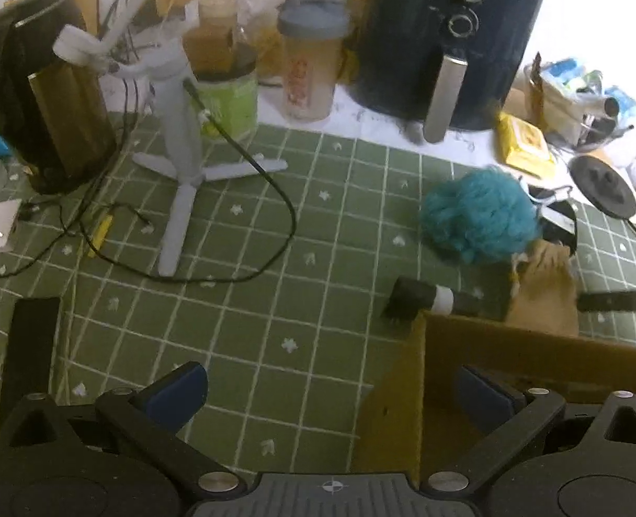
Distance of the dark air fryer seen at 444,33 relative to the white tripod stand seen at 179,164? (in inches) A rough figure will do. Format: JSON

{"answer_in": 15}

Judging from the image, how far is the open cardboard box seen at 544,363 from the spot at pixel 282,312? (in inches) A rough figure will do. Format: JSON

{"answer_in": 10}

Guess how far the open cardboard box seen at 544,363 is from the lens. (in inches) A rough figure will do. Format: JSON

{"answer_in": 9}

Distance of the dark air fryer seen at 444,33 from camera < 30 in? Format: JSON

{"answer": true}

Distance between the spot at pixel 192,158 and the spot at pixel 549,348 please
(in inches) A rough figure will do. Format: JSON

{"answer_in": 15}

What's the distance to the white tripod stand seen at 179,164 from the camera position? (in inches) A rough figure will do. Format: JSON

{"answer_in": 16}

